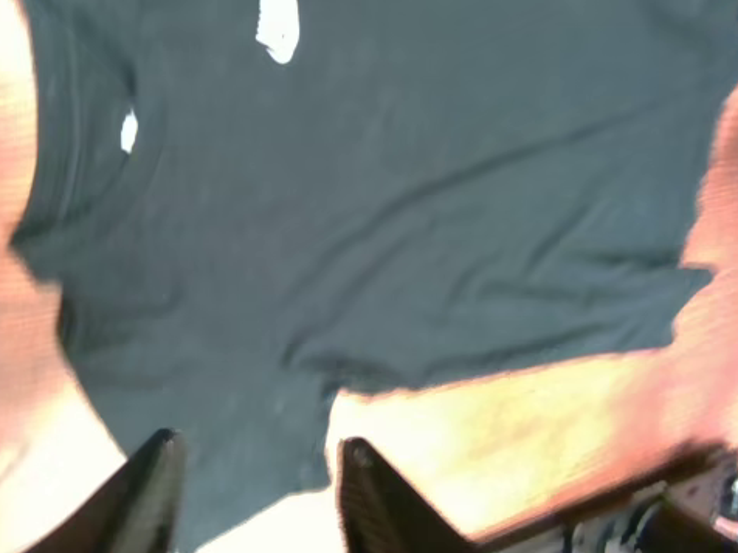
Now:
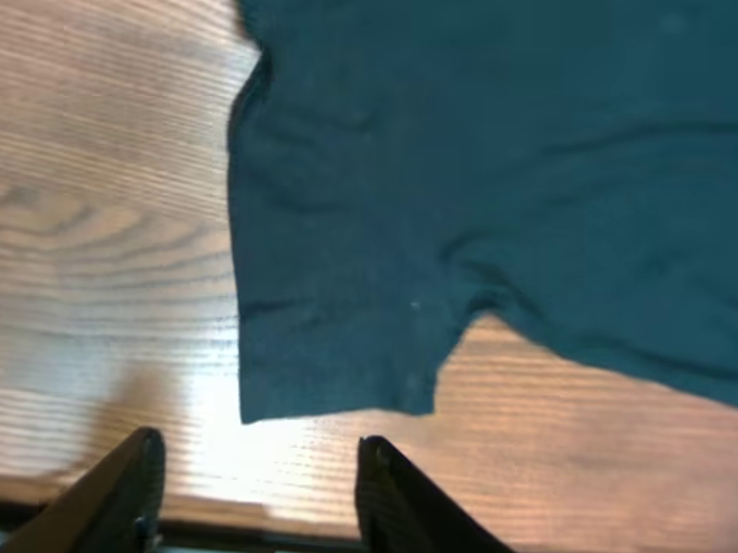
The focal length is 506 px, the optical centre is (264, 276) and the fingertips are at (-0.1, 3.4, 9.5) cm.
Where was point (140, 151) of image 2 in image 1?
out of view
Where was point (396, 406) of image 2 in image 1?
[300, 489]
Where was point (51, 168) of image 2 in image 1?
out of view
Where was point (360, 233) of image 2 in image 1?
[208, 377]
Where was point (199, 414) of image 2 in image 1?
out of view
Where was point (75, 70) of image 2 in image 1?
out of view
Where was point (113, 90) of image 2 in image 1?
out of view
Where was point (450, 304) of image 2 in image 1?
[308, 394]
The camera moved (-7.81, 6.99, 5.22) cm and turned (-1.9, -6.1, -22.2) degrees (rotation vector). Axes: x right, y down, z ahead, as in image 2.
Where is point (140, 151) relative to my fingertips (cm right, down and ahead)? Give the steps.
In image 1: out of view, so can't triangulate
Depth ≈ 26.3 cm
Right of the camera = (x - centre x) * depth / focal length = (140 - 264) * 26.3 / 506 = -6.4 cm
Down from the camera = (y - centre y) * depth / focal length = (151 - 276) * 26.3 / 506 = -6.5 cm
From the fingertips = (right, down, depth) - fingertips = (-6.4, -6.5, 26.3) - (-0.1, 3.4, 9.5) = (-6.3, -9.9, 16.8) cm
Between the fingers? no
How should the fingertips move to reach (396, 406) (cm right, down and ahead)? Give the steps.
In image 1: (300, 489)
Lens distortion: small
Without the rotation = (300, 489) rotated by (1.9, 6.1, 22.2) degrees = (273, 479)
Disparity in x = 273 - 396 = -123 px
Pixels from centre = 273 - 264 = 9 px
Depth = (focal length * move right - pixels from centre * move ahead) / disparity = (506 * (-7.81) - 9 * 5.22) / (-123) = (-3951.86 - 46.98) / (-123) = -3998.84 / (-123) = 32.5 cm
Right of the camera = (x - centre x) * depth / focal length = (396 - 264) * 32.5 / 506 = 8.5 cm
Down from the camera = (y - centre y) * depth / focal length = (406 - 276) * 32.5 / 506 = 8.3 cm
From the fingertips = (right, down, depth) - fingertips = (8.5, 8.3, 32.5) - (-0.1, 3.4, 9.5) = (8.6, 4.9, 23.0) cm
Between the fingers? no
